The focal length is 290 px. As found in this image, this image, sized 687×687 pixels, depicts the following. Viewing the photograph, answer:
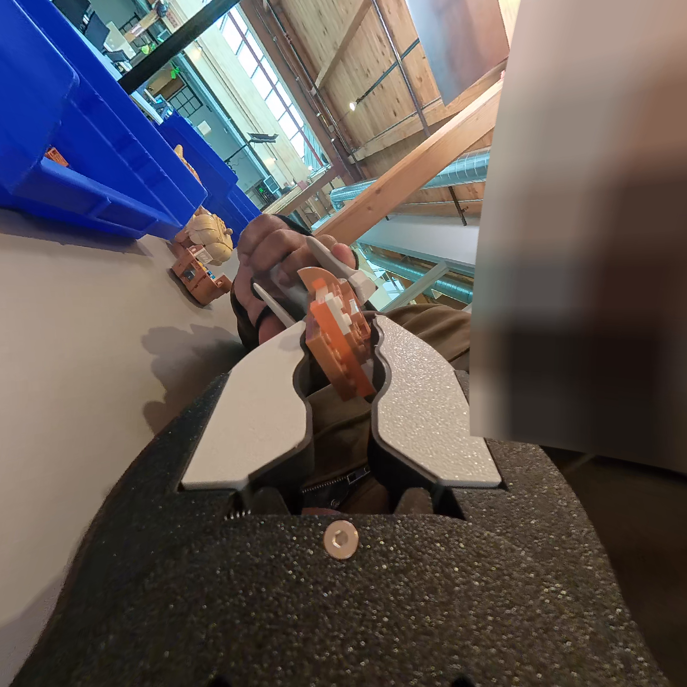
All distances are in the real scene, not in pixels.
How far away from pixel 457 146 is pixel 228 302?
1940 millimetres

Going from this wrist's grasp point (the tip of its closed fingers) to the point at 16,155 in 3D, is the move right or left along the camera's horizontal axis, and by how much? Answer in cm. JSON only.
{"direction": "left", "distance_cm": 18.4}

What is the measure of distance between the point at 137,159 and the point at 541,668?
47.5 centimetres

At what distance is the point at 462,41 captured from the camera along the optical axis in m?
1.72

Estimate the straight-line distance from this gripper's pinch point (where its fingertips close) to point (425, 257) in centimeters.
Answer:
391.4

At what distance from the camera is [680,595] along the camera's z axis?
0.526 ft

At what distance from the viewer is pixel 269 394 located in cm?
8.5

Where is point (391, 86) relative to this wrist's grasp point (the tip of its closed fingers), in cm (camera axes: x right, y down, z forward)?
(63.1, -332.5, 360.0)

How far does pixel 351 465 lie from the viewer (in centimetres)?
27.6

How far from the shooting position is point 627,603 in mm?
165

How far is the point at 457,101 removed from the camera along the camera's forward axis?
2710 mm

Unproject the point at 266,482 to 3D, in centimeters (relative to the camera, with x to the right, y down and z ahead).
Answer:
(-1.8, 3.1, 6.5)

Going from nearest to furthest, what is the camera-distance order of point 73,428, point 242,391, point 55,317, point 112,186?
point 242,391, point 73,428, point 55,317, point 112,186

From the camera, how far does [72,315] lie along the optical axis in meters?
0.18

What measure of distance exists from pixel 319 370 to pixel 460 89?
7.639 ft

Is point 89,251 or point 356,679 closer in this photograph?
point 356,679

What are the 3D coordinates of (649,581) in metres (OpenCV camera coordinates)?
(0.178, 0.139, 0.168)

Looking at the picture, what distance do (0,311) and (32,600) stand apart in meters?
0.14

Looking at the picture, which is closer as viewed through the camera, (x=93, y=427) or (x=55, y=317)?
(x=93, y=427)

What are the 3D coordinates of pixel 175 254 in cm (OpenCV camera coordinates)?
(-25.3, -13.4, 43.3)

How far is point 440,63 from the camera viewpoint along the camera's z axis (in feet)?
5.75

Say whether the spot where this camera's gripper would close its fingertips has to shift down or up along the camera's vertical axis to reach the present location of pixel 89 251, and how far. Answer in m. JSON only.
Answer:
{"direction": "up", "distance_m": 0.070}

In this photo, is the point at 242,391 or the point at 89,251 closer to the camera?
the point at 242,391

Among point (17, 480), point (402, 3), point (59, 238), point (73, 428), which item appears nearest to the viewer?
point (17, 480)

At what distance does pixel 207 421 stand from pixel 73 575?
0.245 feet

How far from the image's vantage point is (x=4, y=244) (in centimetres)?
17.6

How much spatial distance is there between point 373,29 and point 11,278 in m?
4.91
